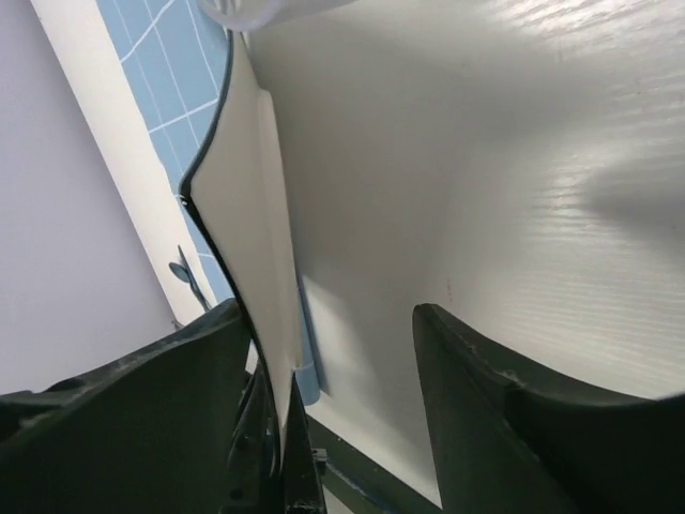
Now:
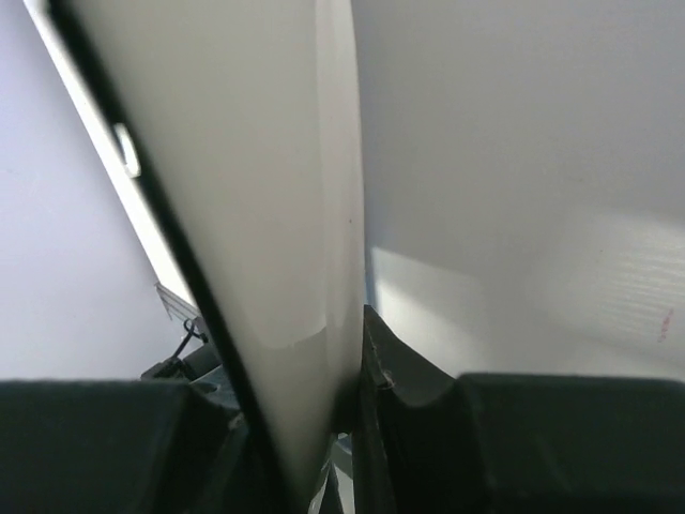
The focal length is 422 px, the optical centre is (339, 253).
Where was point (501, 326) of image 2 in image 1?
[376, 307]
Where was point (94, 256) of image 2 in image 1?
[119, 295]
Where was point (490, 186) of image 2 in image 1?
[344, 199]
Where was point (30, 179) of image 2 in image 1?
[69, 229]
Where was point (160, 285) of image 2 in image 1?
[177, 322]
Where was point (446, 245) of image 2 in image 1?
[334, 247]
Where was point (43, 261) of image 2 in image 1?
[75, 300]
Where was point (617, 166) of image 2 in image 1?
[395, 176]
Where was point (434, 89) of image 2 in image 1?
[303, 136]
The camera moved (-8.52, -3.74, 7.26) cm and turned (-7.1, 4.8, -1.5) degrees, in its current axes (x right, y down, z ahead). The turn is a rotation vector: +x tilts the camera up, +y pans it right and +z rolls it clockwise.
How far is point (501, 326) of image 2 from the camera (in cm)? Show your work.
Same point in image 1: (376, 307)
Lens distortion: small
With the camera's turn undone = (376, 307) rotated by (7.1, -4.8, 1.5) degrees = (340, 255)
Disparity in x = 340 - 501 = -161 px
Pixels from centre = 340 - 339 = 1 px
Depth = (focal length × move right - pixels from centre × move ahead) / disparity = (422 × (-8.52) - 1 × 7.26) / (-161) = (-3595.44 - 7.26) / (-161) = -3602.7 / (-161) = 22.4 cm
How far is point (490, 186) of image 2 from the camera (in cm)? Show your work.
Same point in image 1: (344, 199)
Lens distortion: small
With the camera's turn undone = (344, 199) rotated by (7.1, -4.8, 1.5) degrees = (310, 144)
Disparity in x = 310 - 490 = -180 px
Pixels from centre = 310 - 339 = -29 px
Depth = (focal length × move right - pixels from centre × move ahead) / disparity = (422 × (-8.52) - (-29) × 7.26) / (-180) = (-3595.44 - (-210.54)) / (-180) = -3384.9 / (-180) = 18.8 cm
